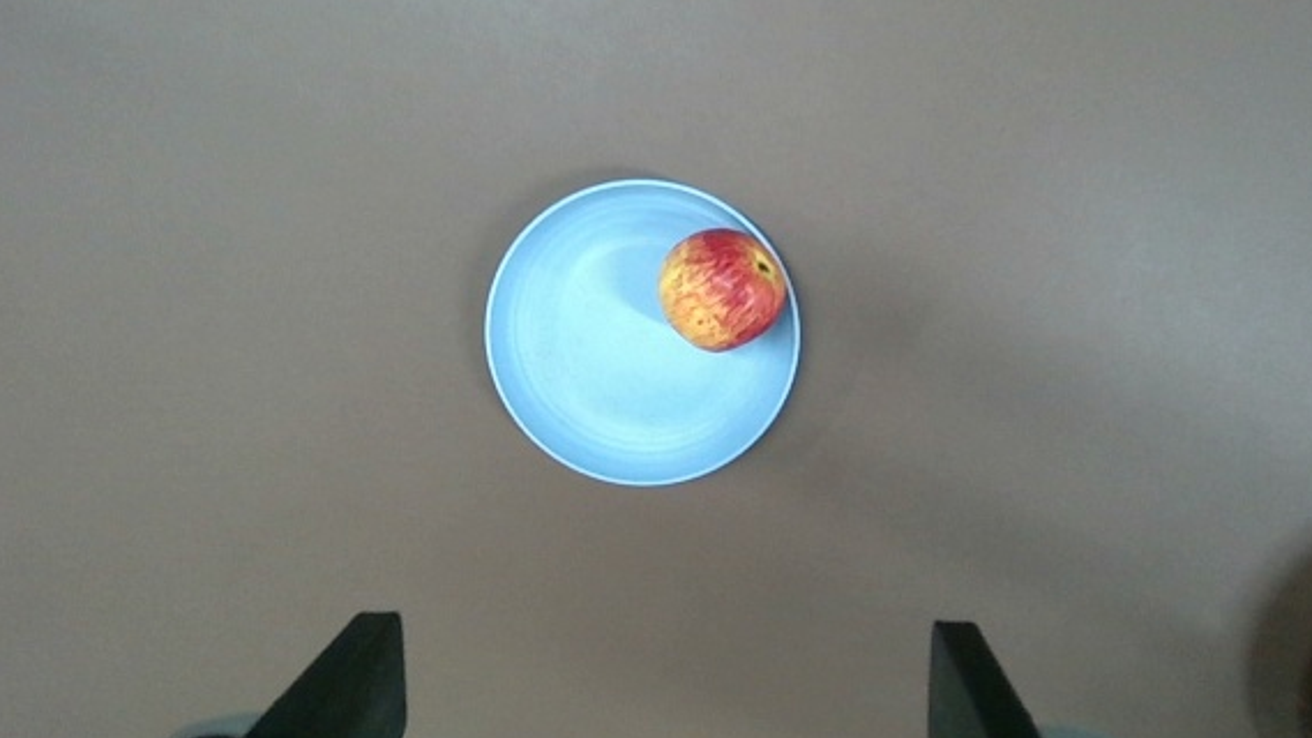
To grasp the red apple at pixel (725, 287), what opening width is needed? Reply in plain English.
The estimated width of the red apple at pixel (725, 287) is 6.9cm.
I'd like to know which is nearer the camera: the light blue plate at pixel (584, 377) or the red apple at pixel (725, 287). Reply in plain English.
The light blue plate at pixel (584, 377) and the red apple at pixel (725, 287) differ in depth, and the closer of them is the red apple.
What is the distance between the light blue plate at pixel (584, 377) and the red apple at pixel (725, 287), measured point to point? Reply in plain English.
The vector from the light blue plate at pixel (584, 377) to the red apple at pixel (725, 287) has a length of 13.6cm.
